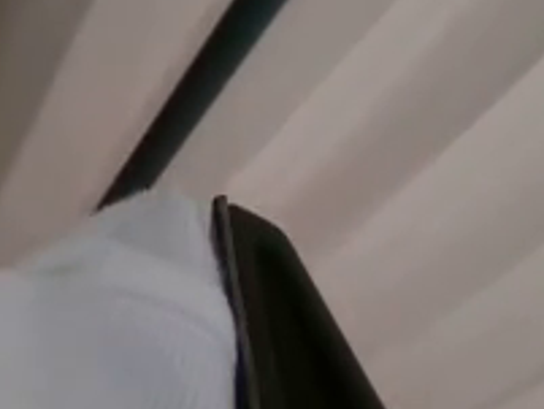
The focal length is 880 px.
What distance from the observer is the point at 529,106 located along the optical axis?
0.914 metres

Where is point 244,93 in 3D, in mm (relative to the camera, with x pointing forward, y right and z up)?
(931, -33, 113)

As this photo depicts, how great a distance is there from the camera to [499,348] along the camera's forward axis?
3.902 ft

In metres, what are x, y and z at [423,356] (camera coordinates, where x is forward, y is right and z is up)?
(1.218, 0.196, -0.205)

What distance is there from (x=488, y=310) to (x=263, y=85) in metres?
0.430

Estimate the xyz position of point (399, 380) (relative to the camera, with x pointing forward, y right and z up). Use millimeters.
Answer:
(1263, 171, -248)

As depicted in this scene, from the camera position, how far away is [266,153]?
38.89 inches

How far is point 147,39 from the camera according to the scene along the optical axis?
0.894 meters

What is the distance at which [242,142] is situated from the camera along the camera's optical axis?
0.978 metres

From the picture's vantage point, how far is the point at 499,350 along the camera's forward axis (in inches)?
47.02

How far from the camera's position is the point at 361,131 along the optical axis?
0.956 metres

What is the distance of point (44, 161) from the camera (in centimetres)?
99.1

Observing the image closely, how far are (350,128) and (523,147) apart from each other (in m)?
0.174

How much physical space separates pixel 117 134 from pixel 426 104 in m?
0.339

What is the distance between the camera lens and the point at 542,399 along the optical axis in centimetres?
125.8
